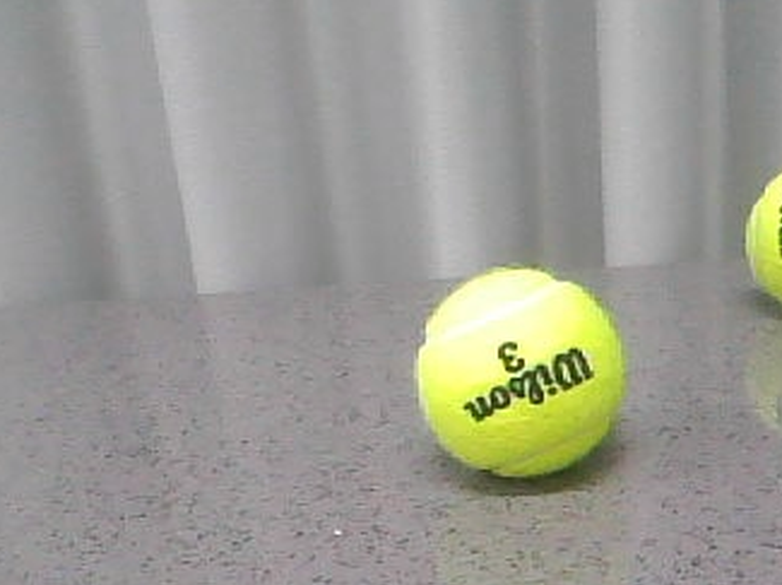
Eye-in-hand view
What width must the gripper clear to close on the tennis ball at column 520, row 362?
Answer:
About 64 millimeters.
how far away is the tennis ball at column 520, row 362 from the camera in this shot
Answer:
About 355 millimeters.
